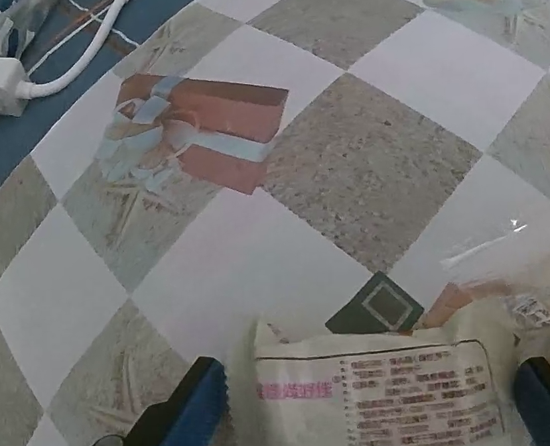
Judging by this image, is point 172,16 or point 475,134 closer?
point 475,134

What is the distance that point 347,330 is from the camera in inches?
4.67

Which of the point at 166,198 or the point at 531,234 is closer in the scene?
the point at 531,234

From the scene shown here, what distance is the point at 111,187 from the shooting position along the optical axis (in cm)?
16.5

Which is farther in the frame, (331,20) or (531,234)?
(331,20)

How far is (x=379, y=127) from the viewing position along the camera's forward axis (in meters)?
0.15

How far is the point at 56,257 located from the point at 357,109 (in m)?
0.14

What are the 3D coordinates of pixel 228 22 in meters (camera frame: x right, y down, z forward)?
(-0.029, -0.104, 0.195)

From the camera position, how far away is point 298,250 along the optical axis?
0.13 meters

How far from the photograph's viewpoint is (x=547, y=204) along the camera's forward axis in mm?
118

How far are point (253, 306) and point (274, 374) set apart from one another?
33 mm

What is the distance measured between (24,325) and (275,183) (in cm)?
12.4

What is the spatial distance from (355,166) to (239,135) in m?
0.05

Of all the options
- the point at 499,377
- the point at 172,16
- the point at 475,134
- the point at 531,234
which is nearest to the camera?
the point at 499,377

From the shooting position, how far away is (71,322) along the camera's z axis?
14.3 centimetres

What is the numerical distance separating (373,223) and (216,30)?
13.4cm

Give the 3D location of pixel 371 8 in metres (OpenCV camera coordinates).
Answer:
(0.042, -0.107, 0.178)

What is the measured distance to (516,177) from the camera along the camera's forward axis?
12.6cm

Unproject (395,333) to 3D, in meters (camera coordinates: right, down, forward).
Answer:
(0.033, 0.031, 0.106)

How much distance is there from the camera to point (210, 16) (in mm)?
201

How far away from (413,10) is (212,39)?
100mm

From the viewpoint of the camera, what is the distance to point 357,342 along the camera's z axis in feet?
0.33

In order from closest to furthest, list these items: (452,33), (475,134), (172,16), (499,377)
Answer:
(499,377) → (475,134) → (452,33) → (172,16)
